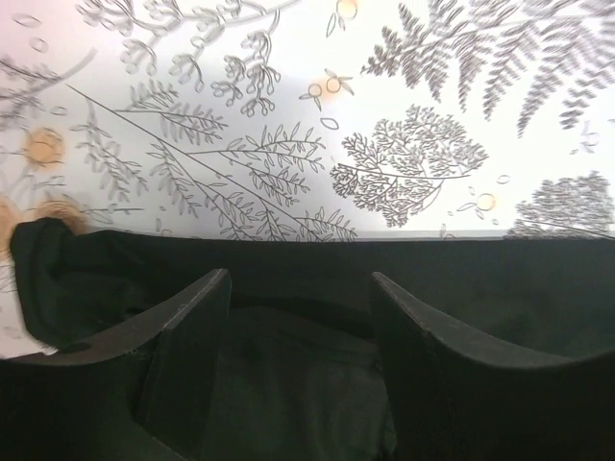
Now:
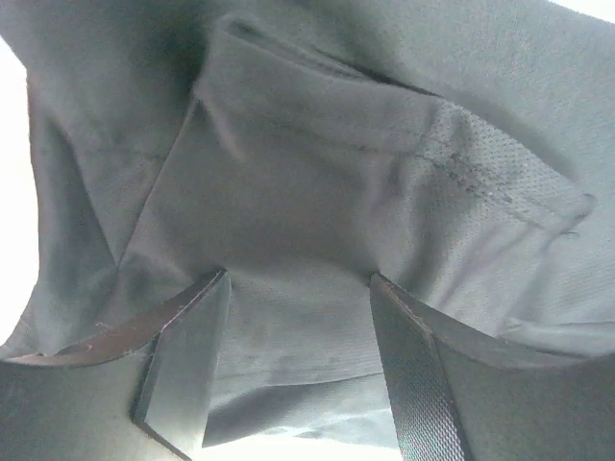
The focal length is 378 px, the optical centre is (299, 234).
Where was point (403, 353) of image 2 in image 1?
on the gripper
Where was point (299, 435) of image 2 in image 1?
out of view
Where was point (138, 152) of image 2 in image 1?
hidden
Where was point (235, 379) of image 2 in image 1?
out of view
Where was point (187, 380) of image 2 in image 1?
on the gripper
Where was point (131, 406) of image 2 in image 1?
on the gripper
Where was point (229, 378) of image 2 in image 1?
out of view
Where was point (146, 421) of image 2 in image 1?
on the gripper
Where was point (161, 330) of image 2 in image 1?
on the gripper
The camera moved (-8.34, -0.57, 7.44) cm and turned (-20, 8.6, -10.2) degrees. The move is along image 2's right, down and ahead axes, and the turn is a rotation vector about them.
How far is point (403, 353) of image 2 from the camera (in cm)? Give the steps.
Match in image 1: it moves with the camera, so can't triangulate
Estimated depth ≈ 10.0 cm
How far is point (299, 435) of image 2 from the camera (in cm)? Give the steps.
Match in image 1: out of view, so can't triangulate
Estimated depth ≈ 22.0 cm
